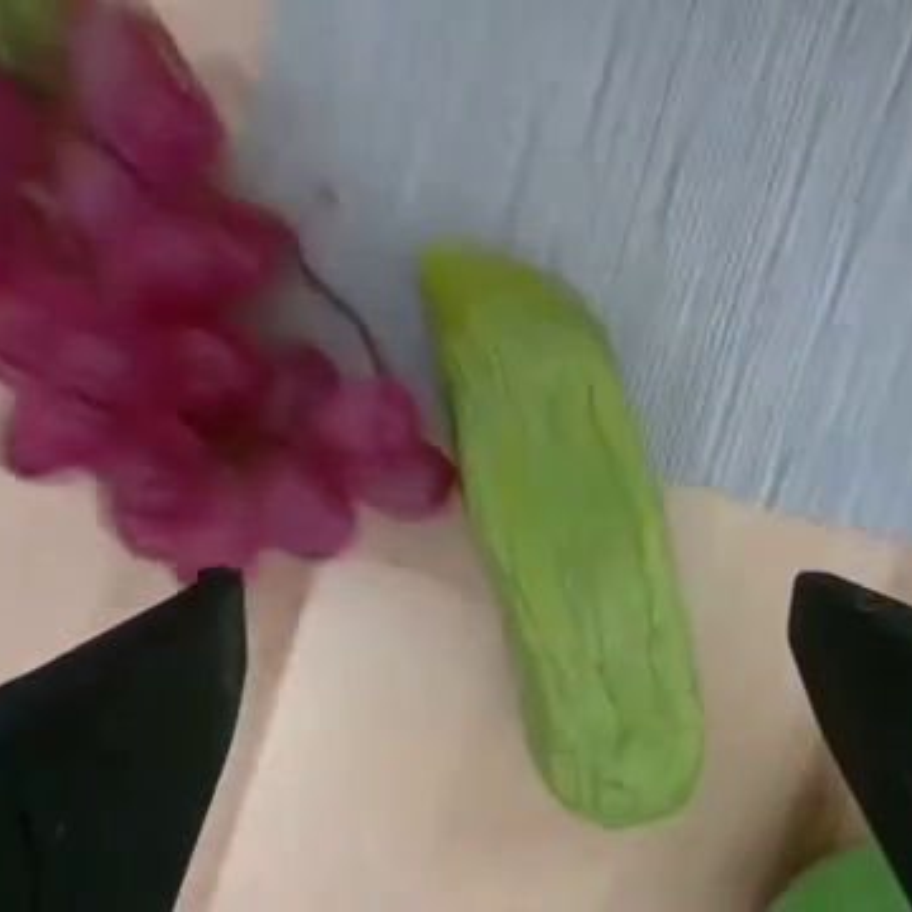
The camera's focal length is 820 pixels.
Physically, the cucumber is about 122 mm in length.
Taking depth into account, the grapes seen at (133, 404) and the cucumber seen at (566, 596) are 87 mm apart.
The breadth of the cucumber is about 37 mm.
